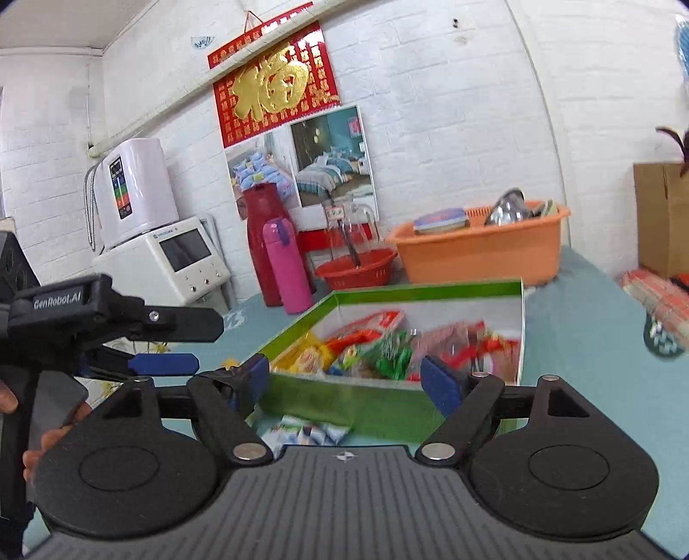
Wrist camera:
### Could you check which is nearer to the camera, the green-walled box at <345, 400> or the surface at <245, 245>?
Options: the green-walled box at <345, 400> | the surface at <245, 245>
the green-walled box at <345, 400>

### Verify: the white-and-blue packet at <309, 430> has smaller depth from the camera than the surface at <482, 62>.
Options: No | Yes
Yes

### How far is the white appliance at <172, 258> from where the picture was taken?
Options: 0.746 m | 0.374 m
0.746 m

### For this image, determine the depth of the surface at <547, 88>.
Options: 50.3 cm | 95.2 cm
50.3 cm

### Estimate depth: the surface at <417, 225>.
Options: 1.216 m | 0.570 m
0.570 m

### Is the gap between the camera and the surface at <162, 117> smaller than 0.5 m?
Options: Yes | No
No

